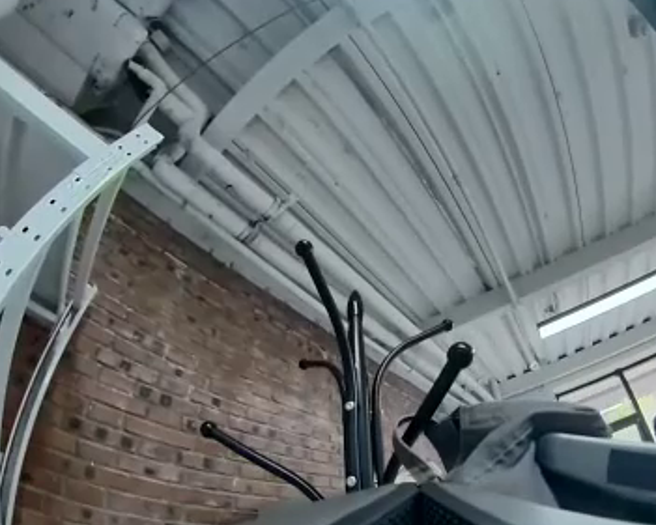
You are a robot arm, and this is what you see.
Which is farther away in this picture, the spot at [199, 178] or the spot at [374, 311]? the spot at [374, 311]
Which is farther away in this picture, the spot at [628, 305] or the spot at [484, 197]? the spot at [628, 305]
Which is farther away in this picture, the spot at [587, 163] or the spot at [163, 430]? the spot at [587, 163]
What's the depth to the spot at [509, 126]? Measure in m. 1.22 metres
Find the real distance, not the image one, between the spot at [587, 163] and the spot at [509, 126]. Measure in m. 0.58 metres
